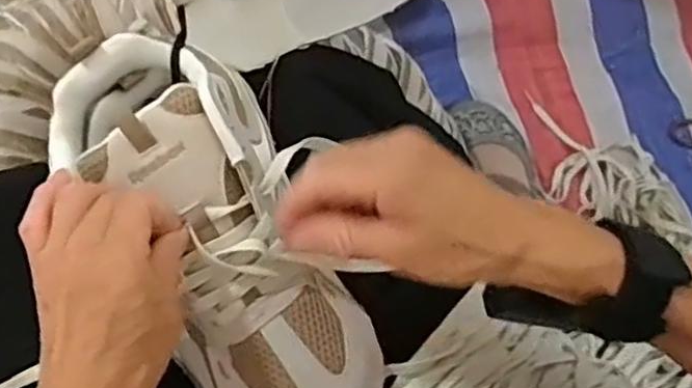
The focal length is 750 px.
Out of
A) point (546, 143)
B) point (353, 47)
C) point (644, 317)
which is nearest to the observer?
point (644, 317)

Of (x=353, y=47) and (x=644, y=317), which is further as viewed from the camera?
(x=353, y=47)

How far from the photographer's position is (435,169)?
338 mm

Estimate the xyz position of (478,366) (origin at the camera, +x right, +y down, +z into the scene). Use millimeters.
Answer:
(73, 98, 432)

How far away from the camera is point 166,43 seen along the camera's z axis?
0.43 metres

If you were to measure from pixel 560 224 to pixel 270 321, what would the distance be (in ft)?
0.51

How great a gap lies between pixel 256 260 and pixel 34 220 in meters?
0.11

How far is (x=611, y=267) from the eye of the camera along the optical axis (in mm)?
340

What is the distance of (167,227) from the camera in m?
0.37

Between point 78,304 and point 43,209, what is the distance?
0.198ft

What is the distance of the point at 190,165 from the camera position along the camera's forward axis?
382 mm

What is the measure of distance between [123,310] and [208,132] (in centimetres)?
10.8

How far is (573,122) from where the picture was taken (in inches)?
34.22

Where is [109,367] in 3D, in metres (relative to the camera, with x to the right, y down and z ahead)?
(-0.105, 0.077, 0.321)

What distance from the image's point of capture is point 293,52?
19.46 inches

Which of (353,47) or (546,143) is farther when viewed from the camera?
(546,143)

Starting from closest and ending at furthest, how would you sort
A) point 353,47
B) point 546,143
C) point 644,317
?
1. point 644,317
2. point 353,47
3. point 546,143

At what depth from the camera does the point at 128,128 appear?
0.37 m

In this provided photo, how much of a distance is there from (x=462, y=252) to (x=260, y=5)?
27.3cm

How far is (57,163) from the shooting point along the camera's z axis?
0.42 metres

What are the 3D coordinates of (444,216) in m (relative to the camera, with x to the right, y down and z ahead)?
(0.041, 0.010, 0.329)

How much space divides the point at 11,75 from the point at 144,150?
10.18 inches
